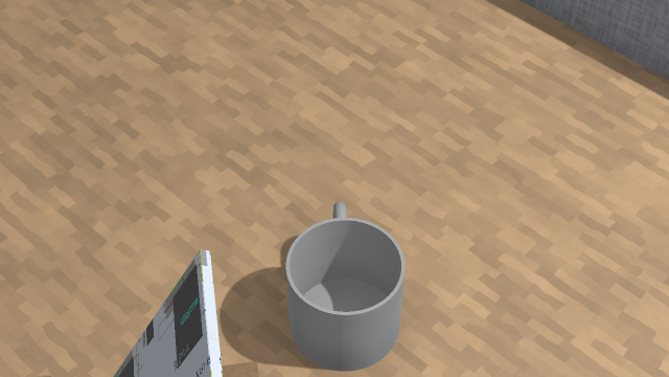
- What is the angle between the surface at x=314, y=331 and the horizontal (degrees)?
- 90 deg
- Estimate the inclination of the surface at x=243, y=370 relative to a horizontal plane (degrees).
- 0 deg
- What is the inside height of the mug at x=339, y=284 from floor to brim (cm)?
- 8.0 centimetres
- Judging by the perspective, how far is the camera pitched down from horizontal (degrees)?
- 50 deg
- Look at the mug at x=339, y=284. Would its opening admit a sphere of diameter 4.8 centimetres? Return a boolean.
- True
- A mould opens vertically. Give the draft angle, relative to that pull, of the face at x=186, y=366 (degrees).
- 29 deg
